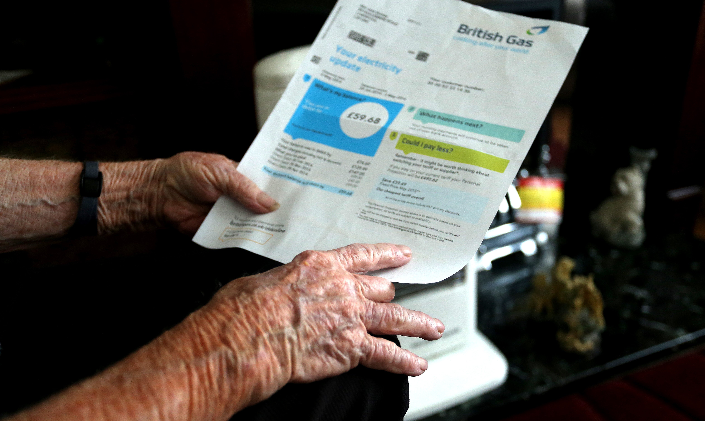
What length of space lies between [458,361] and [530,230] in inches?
23.1

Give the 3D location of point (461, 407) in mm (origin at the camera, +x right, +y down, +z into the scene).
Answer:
(233, 419, 1009)

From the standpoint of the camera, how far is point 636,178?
1380 mm

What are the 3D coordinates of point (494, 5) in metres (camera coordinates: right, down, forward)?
(0.38, -0.55, 1.27)

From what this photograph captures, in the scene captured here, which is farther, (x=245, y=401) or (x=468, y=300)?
(x=468, y=300)

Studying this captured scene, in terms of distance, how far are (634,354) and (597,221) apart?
55 cm

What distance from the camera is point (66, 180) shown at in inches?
26.1

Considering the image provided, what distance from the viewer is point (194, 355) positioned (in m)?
0.37

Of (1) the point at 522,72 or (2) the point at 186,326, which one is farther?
(1) the point at 522,72

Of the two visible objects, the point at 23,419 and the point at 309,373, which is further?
the point at 309,373

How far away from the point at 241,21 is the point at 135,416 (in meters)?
0.81

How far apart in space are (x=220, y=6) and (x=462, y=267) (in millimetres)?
745

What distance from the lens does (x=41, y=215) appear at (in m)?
0.66

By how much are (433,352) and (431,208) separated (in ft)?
2.10

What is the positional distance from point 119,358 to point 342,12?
0.50 meters

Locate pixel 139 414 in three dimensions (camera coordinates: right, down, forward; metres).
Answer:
(-0.15, 0.14, 0.33)

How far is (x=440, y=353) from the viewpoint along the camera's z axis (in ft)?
3.45

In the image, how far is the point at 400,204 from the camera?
0.51 metres

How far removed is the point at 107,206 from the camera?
684 mm

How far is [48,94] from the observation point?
91 cm

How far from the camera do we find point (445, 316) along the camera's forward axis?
3.32 feet

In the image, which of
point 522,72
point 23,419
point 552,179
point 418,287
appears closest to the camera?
point 23,419

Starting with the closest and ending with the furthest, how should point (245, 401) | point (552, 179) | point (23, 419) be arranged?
1. point (23, 419)
2. point (245, 401)
3. point (552, 179)
